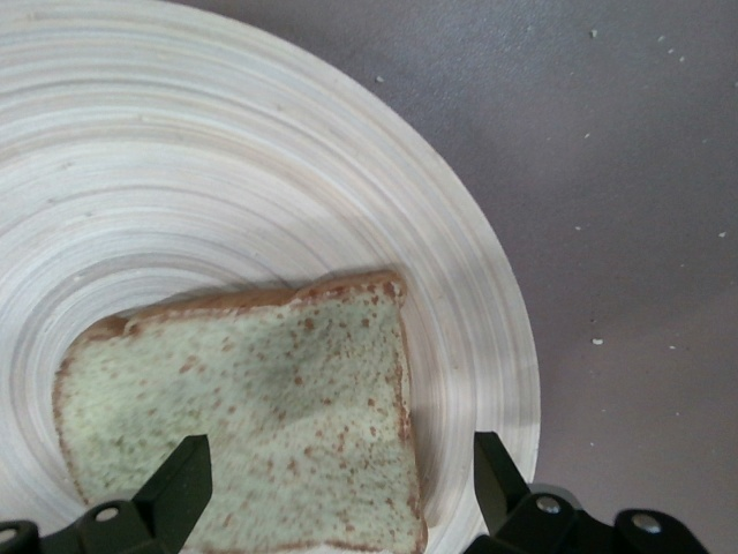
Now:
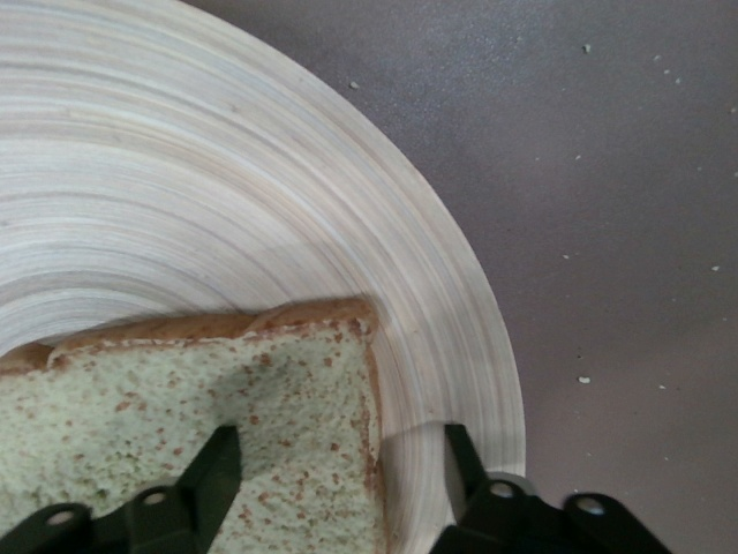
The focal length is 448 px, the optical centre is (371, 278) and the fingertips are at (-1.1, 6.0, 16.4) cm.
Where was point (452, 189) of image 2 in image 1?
[470, 170]
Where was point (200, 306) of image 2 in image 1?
[250, 280]
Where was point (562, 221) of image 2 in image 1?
[573, 195]
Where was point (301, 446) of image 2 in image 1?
[341, 403]
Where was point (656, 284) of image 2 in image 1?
[665, 251]
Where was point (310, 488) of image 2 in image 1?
[350, 441]
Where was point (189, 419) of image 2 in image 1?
[241, 380]
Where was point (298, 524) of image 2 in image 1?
[340, 473]
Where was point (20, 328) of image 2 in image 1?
[102, 303]
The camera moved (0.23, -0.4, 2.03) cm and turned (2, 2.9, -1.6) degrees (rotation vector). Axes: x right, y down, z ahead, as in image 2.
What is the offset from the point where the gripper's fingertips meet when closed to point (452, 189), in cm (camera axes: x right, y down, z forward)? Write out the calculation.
In image 1: (470, 170)
Lens distortion: small
Corrected for the turn = (470, 170) rotated by (-2, -2.9, 1.6) degrees = (449, 190)
Parallax in x = 449 - 452 = -3 px, too small to triangulate
Depth ≈ 17.0 cm
Right of the camera = (x - centre x) · depth / focal length = (452 - 371) · 17.0 / 448 = 3.1 cm
Down from the camera = (y - centre y) · depth / focal length = (189 - 278) · 17.0 / 448 = -3.4 cm
Offset = (right, down, depth) - fingertips = (3.1, -3.4, 17.0) - (-1.1, 6.0, 16.4) = (4.2, -9.4, 0.6) cm
Is that point where the fingertips would close? no
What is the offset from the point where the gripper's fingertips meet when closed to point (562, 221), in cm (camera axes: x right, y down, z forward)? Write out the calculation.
In image 1: (573, 195)
Lens distortion: small
Corrected for the turn = (573, 195) rotated by (-2, -2.9, 1.6) degrees = (547, 218)
Parallax in x = 547 - 562 = -15 px
Pixels from centre = 547 - 371 = 176 px
Depth = (focal length · move right - pixels from centre · move ahead) / parallax = (448 · 0.23 - 176 · 2.03) / (-15) = (103.04 - 357.28) / (-15) = -254.24 / (-15) = 16.9 cm
Right of the camera = (x - centre x) · depth / focal length = (562 - 371) · 16.9 / 448 = 7.2 cm
Down from the camera = (y - centre y) · depth / focal length = (221 - 278) · 16.9 / 448 = -2.2 cm
Offset = (right, down, depth) - fingertips = (7.2, -2.2, 16.9) - (-1.1, 6.0, 16.4) = (8.3, -8.2, 0.5) cm
Is that point where the fingertips would close? no
